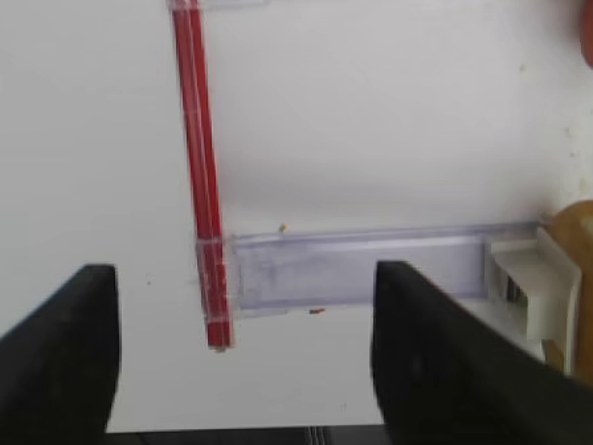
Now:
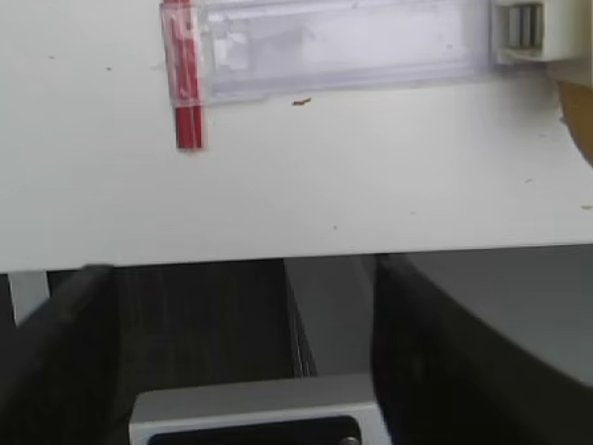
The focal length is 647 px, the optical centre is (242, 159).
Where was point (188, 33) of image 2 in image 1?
[219, 258]
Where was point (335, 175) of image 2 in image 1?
[345, 369]
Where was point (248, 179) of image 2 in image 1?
[269, 370]
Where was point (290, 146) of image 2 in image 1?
[306, 345]
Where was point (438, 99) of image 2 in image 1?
hidden
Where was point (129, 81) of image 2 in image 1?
[166, 293]
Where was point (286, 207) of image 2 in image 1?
[302, 392]
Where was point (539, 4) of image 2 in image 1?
[524, 293]
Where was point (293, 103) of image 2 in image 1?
[309, 312]
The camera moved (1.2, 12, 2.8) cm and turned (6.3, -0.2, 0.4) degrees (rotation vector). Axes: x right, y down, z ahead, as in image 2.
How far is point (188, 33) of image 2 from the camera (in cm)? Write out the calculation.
Same point in image 1: (219, 258)
Lens distortion: small
With the camera's turn undone = (219, 258) rotated by (-6.3, 0.2, -0.4) degrees = (222, 332)
Disparity in y = 332 - 33 = 299 px
Pixels from centre = 332 - 159 = 173 px
Depth = (focal length * move down - pixels from centre * move ahead) / disparity = (647 * 12 - 173 * 2.8) / 299 = (7764 - 484.4) / 299 = 7279.6 / 299 = 24.3 cm
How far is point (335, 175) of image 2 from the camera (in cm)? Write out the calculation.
Same point in image 1: (345, 369)
Lens distortion: small
With the camera's turn undone = (345, 369) rotated by (-6.3, 0.2, -0.4) degrees = (354, 450)
Disparity in y = 450 - 175 = 275 px
Pixels from centre = 450 - 159 = 291 px
Depth = (focal length * move down - pixels from centre * move ahead) / disparity = (647 * 12 - 291 * 2.8) / 275 = (7764 - 814.8) / 275 = 6949.2 / 275 = 25.3 cm
